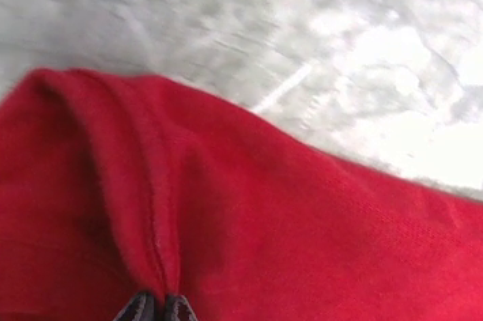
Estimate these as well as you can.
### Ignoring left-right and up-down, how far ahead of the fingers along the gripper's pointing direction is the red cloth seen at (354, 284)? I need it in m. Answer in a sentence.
I'd say 0.023m.

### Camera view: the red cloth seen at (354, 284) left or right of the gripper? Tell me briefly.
Confirmed: right.

